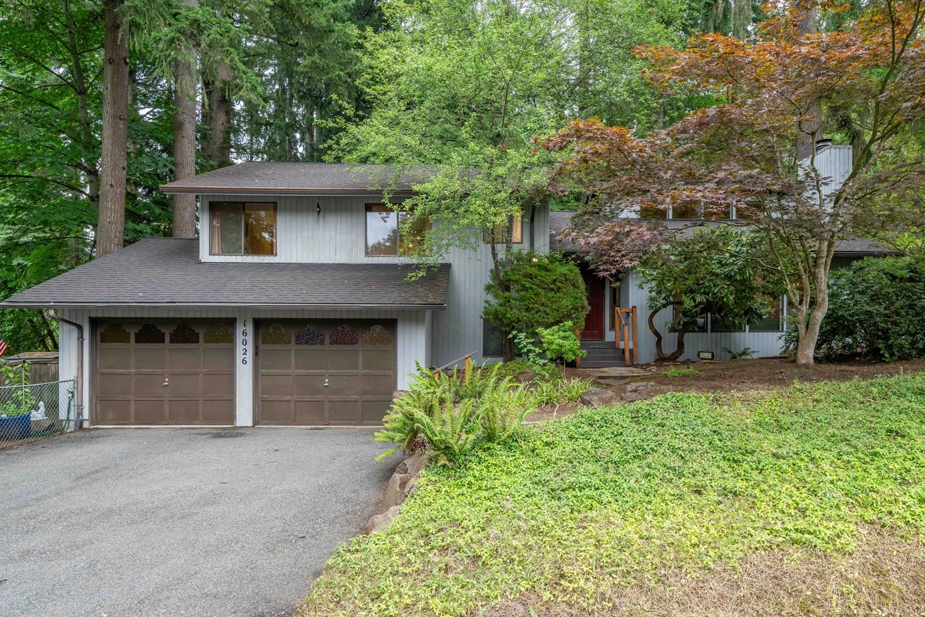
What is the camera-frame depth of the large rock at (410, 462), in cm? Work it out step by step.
Edge pixels: (396, 474), (424, 450)
Physical span parallel to the image plane ≈ 40.2 cm
Span in the image = √((424 − 396)² + (474 − 450)²) = 37 px
Focal length ≈ 510 px
Depth = focal length × physical span / span in the image = 510 × 40.2 / 37 = 554.1 cm
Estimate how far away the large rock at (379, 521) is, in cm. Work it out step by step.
Edge pixels: (363, 530), (399, 512)
Physical span parallel to the image plane ≈ 34.0 cm
Span in the image = √((399 − 363)² + (530 − 512)²) = 40 px
Depth = focal length × physical span / span in the image = 510 × 34.0 / 40 = 433.5 cm
